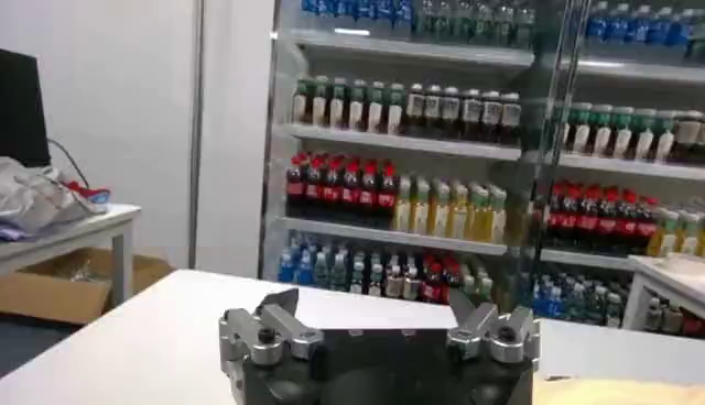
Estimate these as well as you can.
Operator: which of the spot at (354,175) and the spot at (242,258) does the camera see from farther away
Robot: spot at (242,258)
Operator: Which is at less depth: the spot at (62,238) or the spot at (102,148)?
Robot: spot at (62,238)
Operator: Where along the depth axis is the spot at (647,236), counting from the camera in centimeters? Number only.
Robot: 134
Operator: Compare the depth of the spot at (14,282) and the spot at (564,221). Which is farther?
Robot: spot at (14,282)
